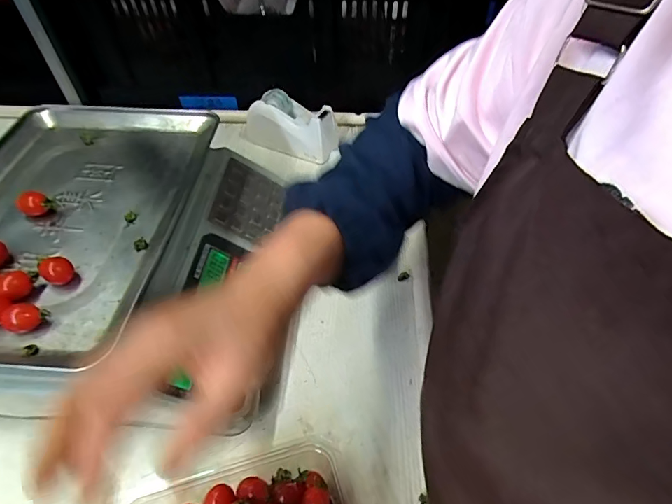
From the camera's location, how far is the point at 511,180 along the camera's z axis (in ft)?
0.805

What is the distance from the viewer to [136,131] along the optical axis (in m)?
0.519

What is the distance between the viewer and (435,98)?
344mm

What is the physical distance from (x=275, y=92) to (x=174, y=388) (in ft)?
1.794

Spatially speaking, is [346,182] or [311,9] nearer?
[346,182]

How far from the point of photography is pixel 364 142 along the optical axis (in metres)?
0.374

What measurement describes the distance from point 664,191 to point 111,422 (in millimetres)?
267

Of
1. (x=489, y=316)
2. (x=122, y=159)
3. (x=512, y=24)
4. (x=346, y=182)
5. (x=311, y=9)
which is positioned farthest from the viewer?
(x=311, y=9)

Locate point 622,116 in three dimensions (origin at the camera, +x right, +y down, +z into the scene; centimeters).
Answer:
(12.2, -5.8, 18.5)

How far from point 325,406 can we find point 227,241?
0.656ft

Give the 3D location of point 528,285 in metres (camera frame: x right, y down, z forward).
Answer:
(0.092, 0.016, 0.207)

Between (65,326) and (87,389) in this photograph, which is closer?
(87,389)

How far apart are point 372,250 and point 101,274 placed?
0.776 feet

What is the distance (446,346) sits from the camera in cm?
29.3

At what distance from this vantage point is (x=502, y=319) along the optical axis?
0.226 meters

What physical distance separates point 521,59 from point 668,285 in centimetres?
16.9

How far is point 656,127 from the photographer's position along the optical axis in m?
0.180

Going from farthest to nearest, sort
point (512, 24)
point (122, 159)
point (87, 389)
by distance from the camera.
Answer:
1. point (122, 159)
2. point (512, 24)
3. point (87, 389)

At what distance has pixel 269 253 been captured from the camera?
11.22 inches

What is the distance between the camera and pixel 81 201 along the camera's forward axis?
17.33 inches

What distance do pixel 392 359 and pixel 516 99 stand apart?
0.281 meters

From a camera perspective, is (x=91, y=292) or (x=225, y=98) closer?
(x=91, y=292)

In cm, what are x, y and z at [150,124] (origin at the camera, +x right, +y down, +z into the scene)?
(-22.3, -15.3, 52.2)
